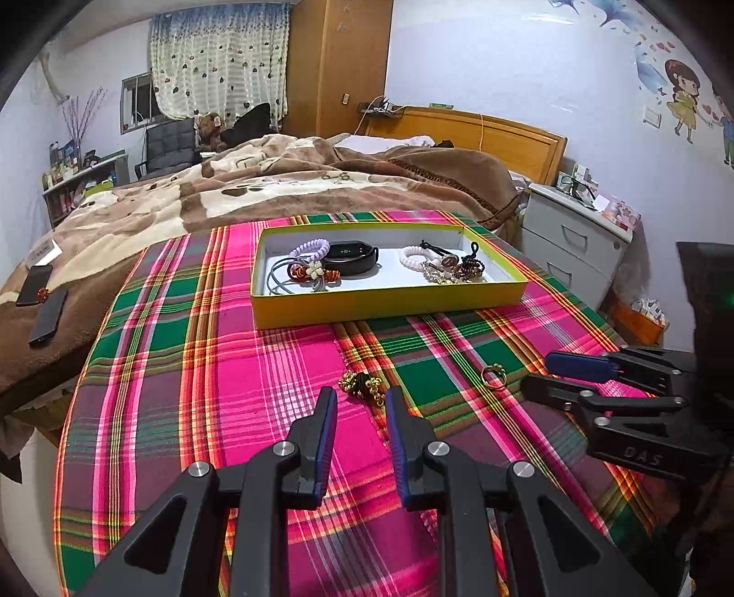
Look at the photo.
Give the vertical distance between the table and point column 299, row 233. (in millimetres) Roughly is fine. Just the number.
22

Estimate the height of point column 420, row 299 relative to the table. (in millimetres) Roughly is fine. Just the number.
18

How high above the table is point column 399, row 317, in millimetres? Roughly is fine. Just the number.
0

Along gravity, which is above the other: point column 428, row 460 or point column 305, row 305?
point column 428, row 460

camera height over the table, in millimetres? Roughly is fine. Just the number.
157

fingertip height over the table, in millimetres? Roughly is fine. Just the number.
47

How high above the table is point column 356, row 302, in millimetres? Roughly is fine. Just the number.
20

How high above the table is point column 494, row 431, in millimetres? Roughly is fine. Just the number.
0

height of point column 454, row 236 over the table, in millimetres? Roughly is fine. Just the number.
18

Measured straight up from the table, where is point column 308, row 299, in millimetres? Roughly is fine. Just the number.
27

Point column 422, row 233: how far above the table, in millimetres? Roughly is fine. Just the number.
19

